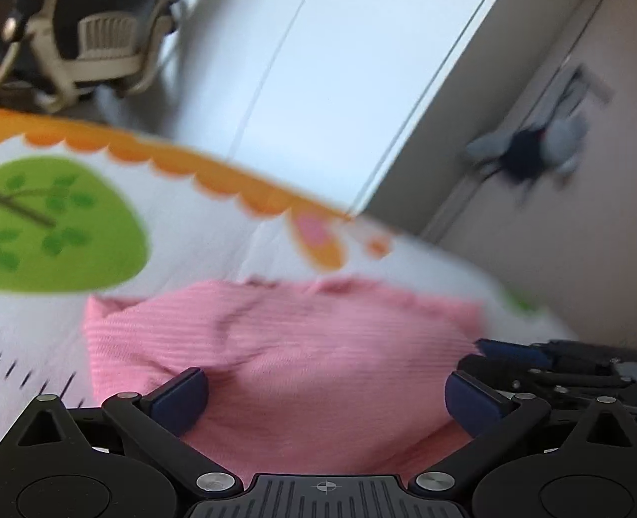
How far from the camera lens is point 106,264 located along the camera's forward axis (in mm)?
205

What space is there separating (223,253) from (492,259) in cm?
101.2

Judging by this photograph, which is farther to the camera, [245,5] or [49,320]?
[245,5]

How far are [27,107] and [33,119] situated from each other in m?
0.64

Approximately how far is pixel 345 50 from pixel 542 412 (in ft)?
2.50

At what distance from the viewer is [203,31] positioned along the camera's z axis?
91.7cm

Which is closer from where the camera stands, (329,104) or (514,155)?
(329,104)

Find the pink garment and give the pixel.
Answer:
(283,349)

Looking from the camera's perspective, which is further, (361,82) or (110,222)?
(361,82)

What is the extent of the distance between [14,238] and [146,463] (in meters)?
0.20

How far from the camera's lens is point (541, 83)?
882 millimetres

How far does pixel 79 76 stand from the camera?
0.67 m

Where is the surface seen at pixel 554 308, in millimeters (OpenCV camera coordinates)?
(723, 140, 986)

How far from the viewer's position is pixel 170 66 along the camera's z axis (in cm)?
103.0

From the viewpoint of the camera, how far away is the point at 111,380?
0.420ft

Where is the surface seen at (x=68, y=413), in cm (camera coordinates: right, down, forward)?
(-6.5, 3.8, 7.5)

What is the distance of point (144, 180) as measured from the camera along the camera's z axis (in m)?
0.27

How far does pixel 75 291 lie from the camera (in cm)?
18.1
